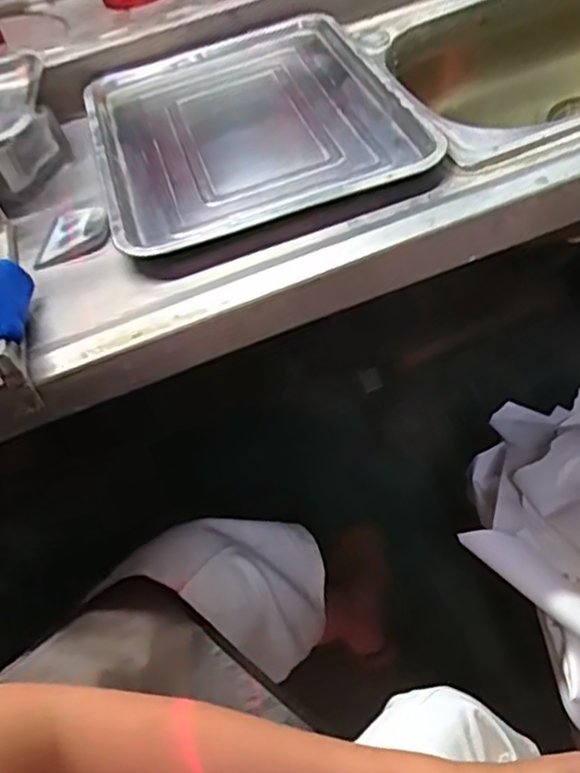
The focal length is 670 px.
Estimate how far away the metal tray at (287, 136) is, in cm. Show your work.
Endpoints: (112, 240), (445, 138)
True span ≈ 34.3 cm
Span in pixels = √((445 − 112)² + (240 − 138)²) = 348 px
Depth = focal length × true span ÷ span in pixels = 670 × 34.3 ÷ 348 = 66.0 cm
